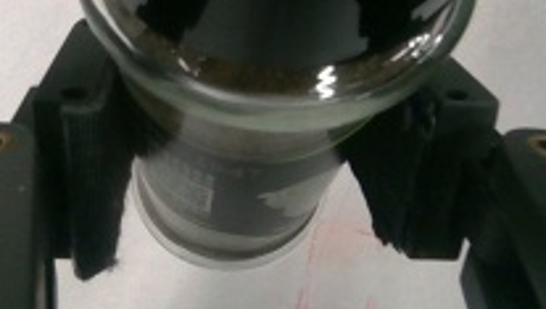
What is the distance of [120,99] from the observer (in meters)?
0.09

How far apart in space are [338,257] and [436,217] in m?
0.12

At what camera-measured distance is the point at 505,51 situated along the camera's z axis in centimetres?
24.4

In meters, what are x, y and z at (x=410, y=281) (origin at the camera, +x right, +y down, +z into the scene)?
(0.045, 0.042, 0.205)

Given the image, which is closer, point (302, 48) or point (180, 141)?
point (302, 48)

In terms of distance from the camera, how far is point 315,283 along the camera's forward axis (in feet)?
0.65

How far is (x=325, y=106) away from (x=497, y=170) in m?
0.02

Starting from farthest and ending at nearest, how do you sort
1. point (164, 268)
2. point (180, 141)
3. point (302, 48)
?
point (164, 268) → point (180, 141) → point (302, 48)

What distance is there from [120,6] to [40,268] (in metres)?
0.03

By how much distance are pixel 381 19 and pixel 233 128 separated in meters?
0.02

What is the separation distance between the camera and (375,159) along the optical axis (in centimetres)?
9.4

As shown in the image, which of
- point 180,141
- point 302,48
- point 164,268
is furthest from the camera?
point 164,268

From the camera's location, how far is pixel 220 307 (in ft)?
0.62

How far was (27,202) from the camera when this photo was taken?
0.06 meters

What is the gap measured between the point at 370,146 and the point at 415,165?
0.01 m

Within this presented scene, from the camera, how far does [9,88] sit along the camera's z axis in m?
0.20

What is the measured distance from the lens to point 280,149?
0.08m

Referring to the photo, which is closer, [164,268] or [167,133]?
[167,133]

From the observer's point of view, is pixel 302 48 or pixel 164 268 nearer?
pixel 302 48

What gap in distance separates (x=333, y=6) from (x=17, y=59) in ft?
0.60

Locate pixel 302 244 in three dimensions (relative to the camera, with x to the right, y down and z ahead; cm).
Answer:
(0.9, 3.0, 20.2)

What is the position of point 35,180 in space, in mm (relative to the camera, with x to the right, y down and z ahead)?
(-28, 3, 65)

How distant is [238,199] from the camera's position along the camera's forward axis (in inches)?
3.64
